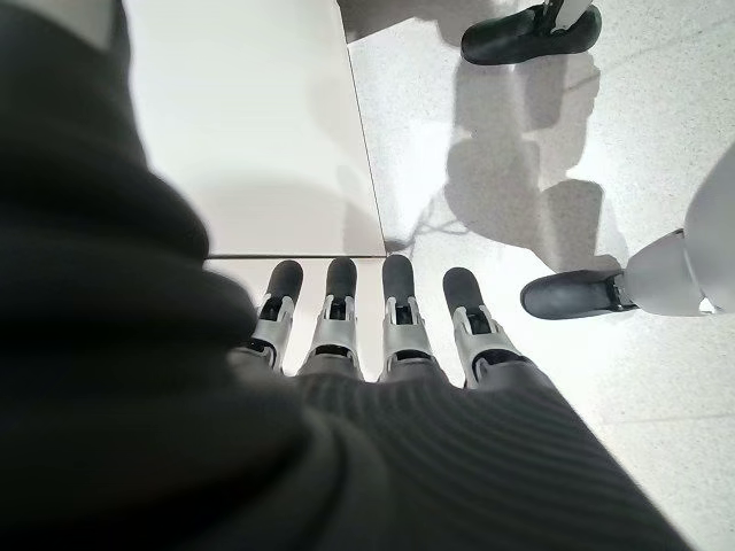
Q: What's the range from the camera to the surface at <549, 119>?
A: Around 46.8 centimetres.
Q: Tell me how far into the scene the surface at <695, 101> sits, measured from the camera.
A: Around 41.4 centimetres.
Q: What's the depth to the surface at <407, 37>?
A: Around 52.5 centimetres.
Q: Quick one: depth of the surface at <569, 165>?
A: Around 46.2 centimetres.
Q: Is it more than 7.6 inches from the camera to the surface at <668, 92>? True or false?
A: True.
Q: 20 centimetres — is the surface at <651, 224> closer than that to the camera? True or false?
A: False.
